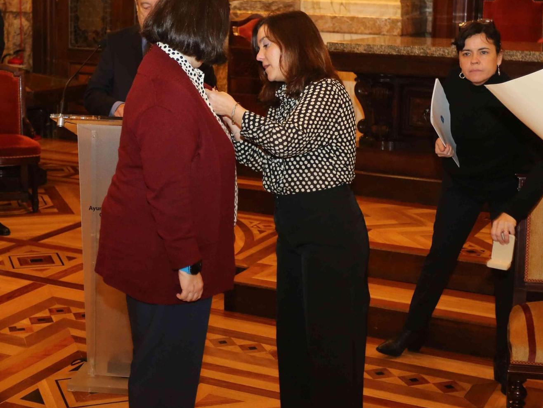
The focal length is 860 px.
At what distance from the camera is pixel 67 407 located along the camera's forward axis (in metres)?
3.47

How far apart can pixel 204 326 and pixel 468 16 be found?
6.18 m

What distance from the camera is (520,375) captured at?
116 inches

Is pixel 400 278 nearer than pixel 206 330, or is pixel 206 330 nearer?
pixel 206 330

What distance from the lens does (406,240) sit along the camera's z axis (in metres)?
4.91

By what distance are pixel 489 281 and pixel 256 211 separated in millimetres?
2065

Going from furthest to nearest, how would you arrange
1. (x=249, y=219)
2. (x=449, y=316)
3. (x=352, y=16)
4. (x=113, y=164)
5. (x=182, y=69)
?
(x=352, y=16) > (x=249, y=219) > (x=449, y=316) > (x=113, y=164) > (x=182, y=69)

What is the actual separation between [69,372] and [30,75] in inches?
224

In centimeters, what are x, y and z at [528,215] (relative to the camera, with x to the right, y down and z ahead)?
(96, 4, 316)

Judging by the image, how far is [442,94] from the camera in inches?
128

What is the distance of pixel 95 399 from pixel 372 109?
336 cm

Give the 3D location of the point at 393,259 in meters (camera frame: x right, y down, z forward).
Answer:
(0.67, 0.30, 4.68)

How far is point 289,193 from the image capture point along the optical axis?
8.57 feet

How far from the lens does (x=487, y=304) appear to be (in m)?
4.29

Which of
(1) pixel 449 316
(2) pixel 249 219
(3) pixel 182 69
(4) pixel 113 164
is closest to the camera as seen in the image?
(3) pixel 182 69

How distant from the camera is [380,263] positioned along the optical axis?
4.72 metres

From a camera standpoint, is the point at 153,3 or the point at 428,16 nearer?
the point at 153,3

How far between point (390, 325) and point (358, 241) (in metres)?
1.65

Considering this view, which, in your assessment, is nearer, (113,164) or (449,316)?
(113,164)

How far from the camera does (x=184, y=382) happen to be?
99.6 inches

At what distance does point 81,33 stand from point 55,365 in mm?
6895

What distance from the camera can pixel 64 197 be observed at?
7.06 m

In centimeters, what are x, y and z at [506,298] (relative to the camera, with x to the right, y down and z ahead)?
(95, 38, 343)
